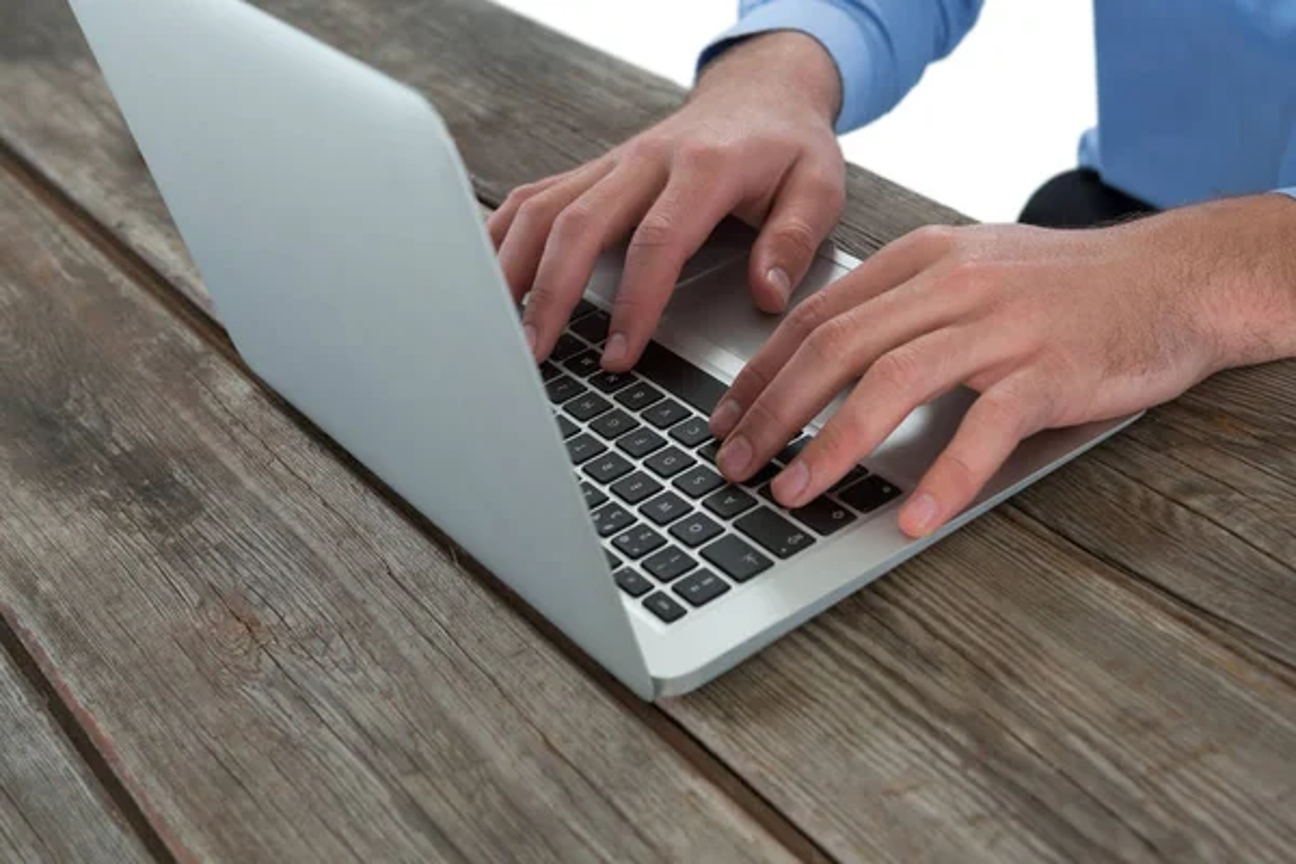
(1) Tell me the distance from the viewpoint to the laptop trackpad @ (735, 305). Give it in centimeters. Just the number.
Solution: 122.5
